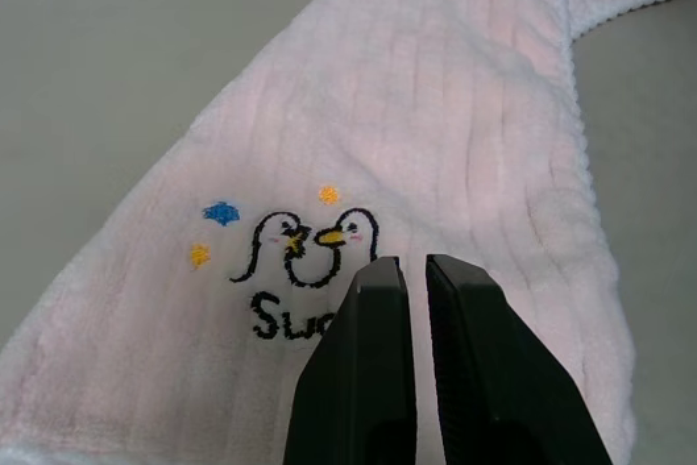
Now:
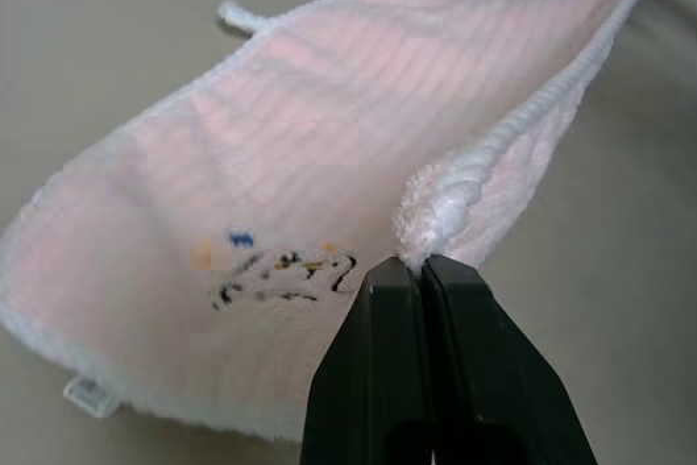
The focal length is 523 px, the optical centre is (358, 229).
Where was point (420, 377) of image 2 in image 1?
on the gripper
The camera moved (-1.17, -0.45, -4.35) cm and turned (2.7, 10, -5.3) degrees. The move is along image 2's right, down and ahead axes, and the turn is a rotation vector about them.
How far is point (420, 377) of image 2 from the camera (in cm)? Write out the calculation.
Match in image 1: it moves with the camera, so can't triangulate
Estimated depth ≈ 6.3 cm
